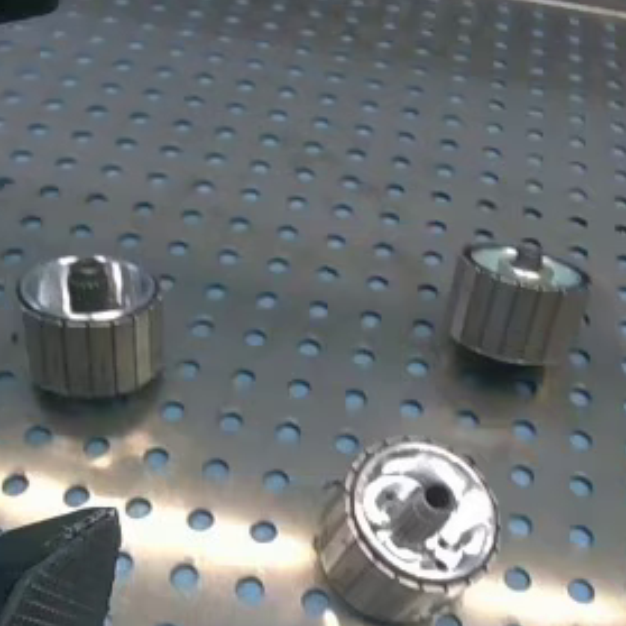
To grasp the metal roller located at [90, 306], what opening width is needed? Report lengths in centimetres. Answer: 3.4
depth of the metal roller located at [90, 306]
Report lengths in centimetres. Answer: 22.7
